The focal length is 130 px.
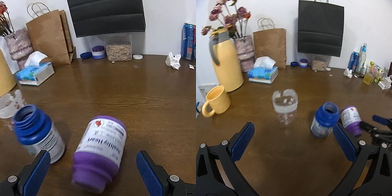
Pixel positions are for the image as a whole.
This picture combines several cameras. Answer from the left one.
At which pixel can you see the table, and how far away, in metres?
(171, 120), 0.242 metres

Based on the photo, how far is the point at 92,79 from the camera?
42.7 centimetres

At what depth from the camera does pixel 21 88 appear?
48.9 centimetres

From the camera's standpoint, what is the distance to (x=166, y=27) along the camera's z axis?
467mm

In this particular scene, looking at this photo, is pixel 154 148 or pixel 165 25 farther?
pixel 165 25

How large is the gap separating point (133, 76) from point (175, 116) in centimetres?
19.6

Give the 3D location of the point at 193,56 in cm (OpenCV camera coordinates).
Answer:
(41.2, -19.4, 45.6)

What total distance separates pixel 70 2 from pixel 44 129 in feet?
1.472

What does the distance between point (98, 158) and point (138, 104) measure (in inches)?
7.41

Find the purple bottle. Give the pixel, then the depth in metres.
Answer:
(101, 152), 0.146 metres

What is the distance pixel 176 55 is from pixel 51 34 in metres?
0.523

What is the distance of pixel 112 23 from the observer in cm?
40.0

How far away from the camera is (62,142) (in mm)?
219

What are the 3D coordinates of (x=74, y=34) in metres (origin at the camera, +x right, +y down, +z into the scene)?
(-0.107, -0.308, 0.578)

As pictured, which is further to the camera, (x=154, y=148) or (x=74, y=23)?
(x=74, y=23)

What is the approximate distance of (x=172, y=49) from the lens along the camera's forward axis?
51.6cm

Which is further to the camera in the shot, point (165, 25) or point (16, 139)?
point (165, 25)

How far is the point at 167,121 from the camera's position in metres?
0.243

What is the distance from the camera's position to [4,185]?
53mm
